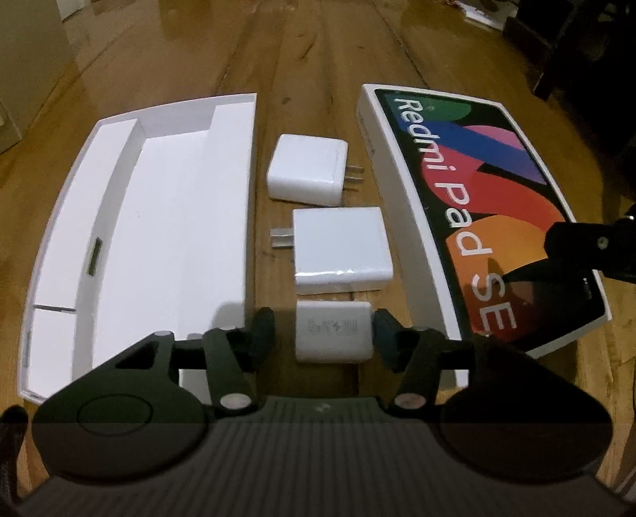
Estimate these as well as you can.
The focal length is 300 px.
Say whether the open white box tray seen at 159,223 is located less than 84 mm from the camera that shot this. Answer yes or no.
no
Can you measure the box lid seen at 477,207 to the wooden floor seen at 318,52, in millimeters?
approx. 326 mm
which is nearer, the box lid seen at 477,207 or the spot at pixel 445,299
the spot at pixel 445,299
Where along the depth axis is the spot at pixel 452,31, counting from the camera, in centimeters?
approx. 51.5 cm
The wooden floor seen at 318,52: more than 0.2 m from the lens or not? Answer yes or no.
yes
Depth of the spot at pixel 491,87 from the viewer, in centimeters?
approx. 37.5 cm
